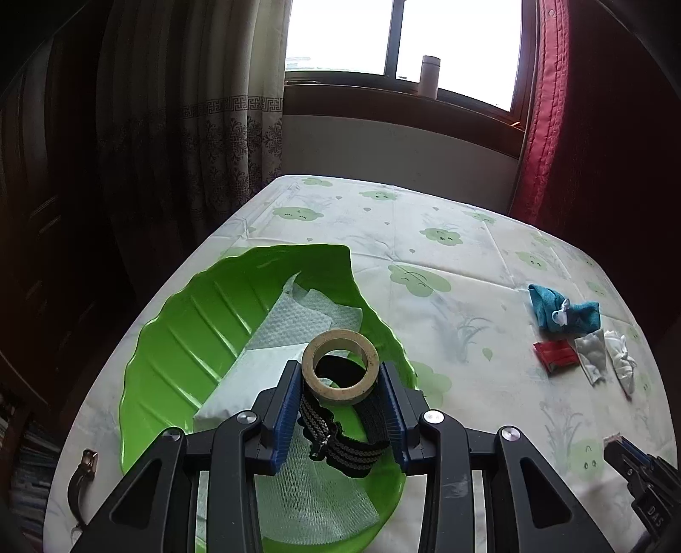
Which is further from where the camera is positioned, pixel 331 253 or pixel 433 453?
pixel 331 253

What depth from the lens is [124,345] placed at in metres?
0.173

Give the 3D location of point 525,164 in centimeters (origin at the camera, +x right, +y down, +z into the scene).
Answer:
(55.5, -41.0, 57.2)

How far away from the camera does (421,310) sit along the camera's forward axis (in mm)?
237

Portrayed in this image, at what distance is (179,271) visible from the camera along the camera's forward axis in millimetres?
250

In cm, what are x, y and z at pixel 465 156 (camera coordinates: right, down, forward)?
(40.5, -47.2, 70.1)

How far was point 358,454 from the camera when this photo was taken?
0.102 meters

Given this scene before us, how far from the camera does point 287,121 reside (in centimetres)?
71.4

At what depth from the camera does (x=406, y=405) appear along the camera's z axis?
0.086m

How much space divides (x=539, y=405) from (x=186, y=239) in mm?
1128

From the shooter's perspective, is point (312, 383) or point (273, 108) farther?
point (273, 108)

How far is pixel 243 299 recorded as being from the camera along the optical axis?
0.682ft

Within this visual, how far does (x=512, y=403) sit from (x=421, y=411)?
0.499ft

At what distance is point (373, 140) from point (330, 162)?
0.165m

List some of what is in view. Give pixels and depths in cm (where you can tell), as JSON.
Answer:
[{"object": "black striped elastic band", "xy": [341, 447]}, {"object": "green leaf-shaped tray", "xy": [179, 340], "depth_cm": 15.9}, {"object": "tape roll", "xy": [341, 366], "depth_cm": 13.1}, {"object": "bed", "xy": [447, 255], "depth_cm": 30.9}]

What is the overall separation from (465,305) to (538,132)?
687 millimetres

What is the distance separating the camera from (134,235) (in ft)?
2.620

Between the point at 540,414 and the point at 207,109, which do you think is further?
the point at 207,109
